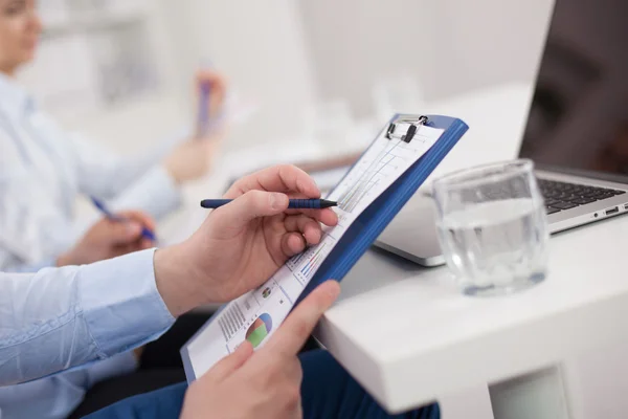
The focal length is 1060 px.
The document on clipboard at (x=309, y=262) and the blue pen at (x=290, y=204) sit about 6 cm from each other.
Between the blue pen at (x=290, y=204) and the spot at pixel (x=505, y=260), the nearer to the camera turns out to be the spot at pixel (x=505, y=260).
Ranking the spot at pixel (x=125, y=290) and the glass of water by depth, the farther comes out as the spot at pixel (x=125, y=290).
